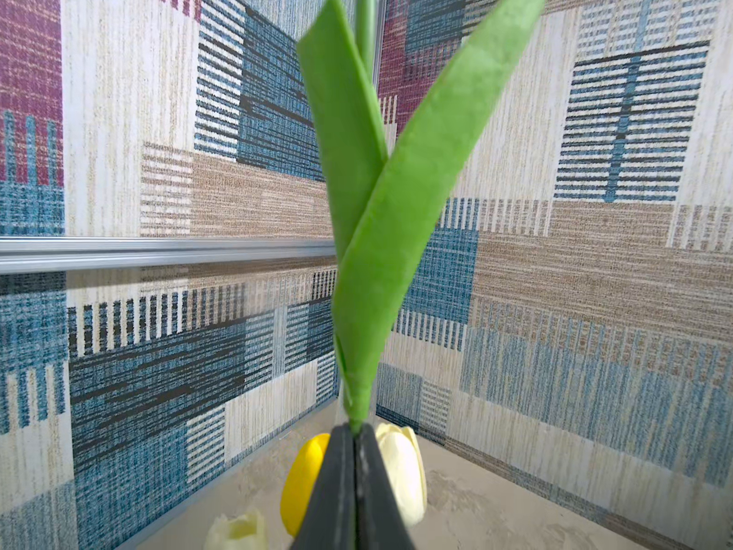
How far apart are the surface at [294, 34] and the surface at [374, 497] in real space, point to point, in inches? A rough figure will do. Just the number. 26
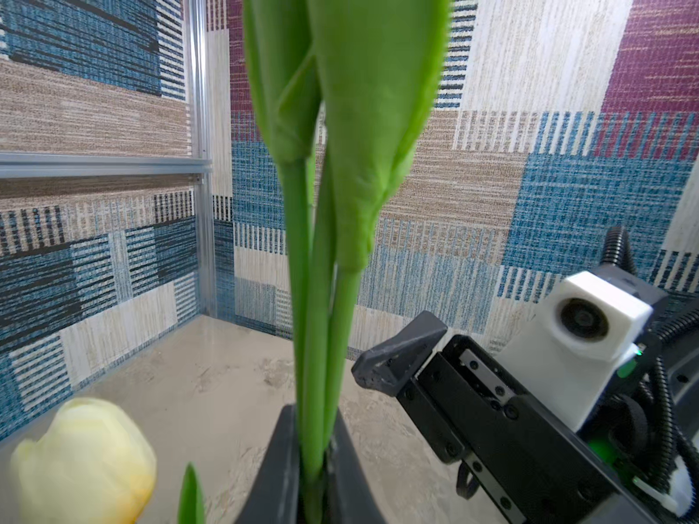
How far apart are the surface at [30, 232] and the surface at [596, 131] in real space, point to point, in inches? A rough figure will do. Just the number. 36
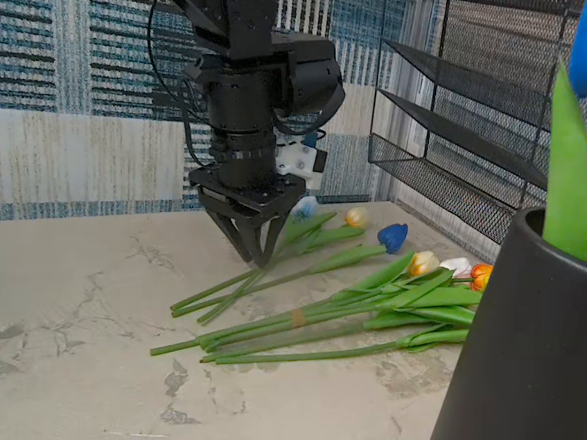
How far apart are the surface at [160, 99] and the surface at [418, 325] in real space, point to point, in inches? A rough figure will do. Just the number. 18
